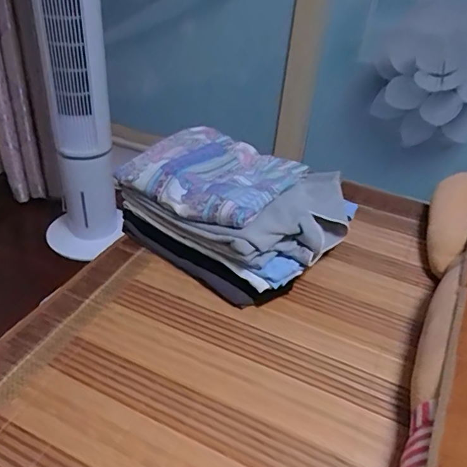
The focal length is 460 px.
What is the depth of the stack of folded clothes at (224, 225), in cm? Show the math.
Edges: (145, 149), (315, 262)
Physical span: about 37.2 cm
Span in the image = sqrt((315 - 145)^2 + (262 - 149)^2) = 204 px
Distance from the camera = focal length * physical span / span in the image = 460 * 37.2 / 204 = 83.9 cm
